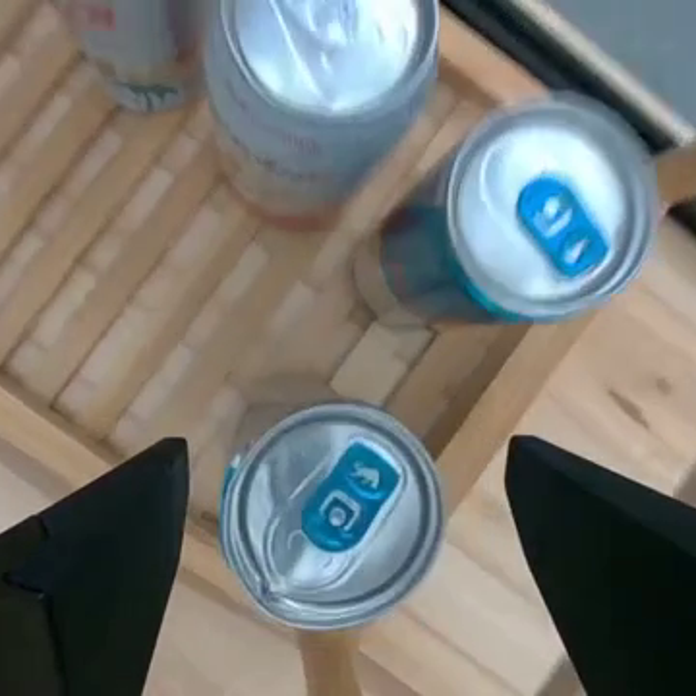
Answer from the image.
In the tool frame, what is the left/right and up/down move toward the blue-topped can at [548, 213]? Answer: Move the gripper 0.049 m right and 0.034 m up.
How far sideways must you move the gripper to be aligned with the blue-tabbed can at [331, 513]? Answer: Maybe 0.003 m left.
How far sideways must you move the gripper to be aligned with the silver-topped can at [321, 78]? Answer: Maybe 0.004 m left.
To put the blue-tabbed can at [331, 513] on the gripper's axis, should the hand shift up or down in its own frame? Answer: Move the gripper down.
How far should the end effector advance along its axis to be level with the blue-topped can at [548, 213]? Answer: Approximately 0.056 m.
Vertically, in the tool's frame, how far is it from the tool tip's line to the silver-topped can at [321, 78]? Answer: Shift 0.065 m up to line up.
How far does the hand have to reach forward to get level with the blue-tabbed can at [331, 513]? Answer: Looks like 0.021 m.
